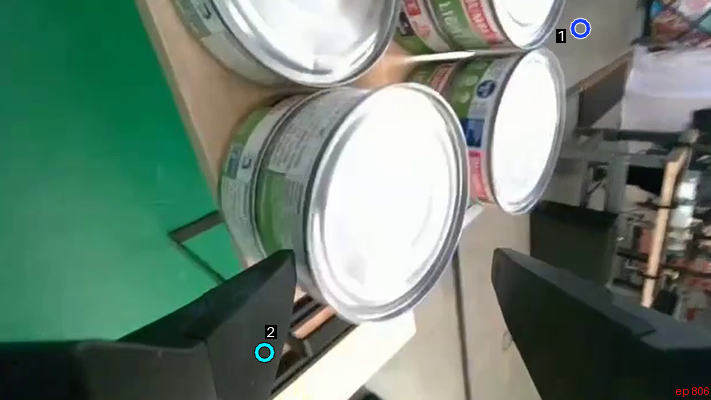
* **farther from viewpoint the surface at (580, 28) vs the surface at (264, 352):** the surface at (580, 28)
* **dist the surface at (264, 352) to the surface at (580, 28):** 349 centimetres
